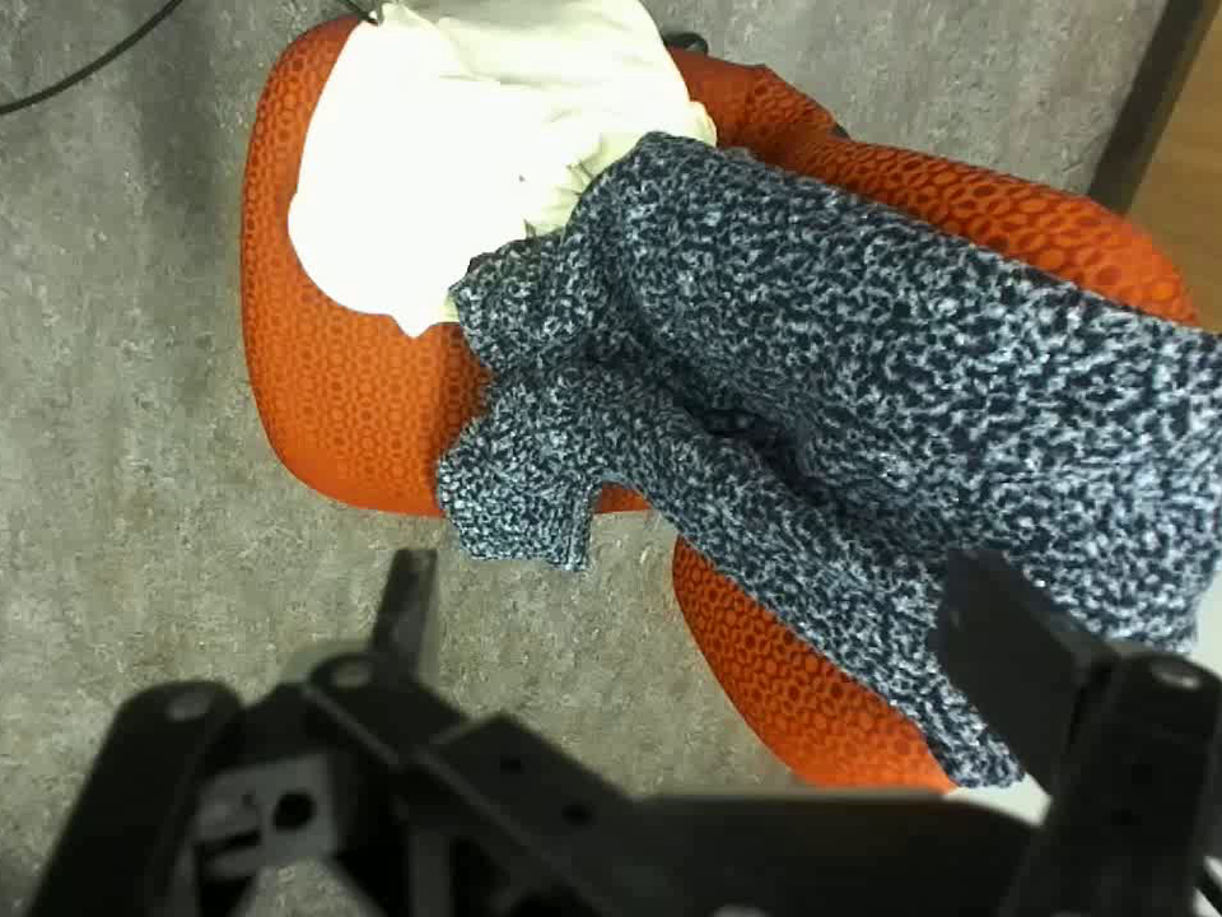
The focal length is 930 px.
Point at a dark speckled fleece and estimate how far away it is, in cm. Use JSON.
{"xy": [871, 403], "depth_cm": 53.8}
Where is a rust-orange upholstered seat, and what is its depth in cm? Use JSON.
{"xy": [367, 390], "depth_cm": 96.0}
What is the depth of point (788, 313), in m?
0.58
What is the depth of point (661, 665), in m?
2.05
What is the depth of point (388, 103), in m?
0.76
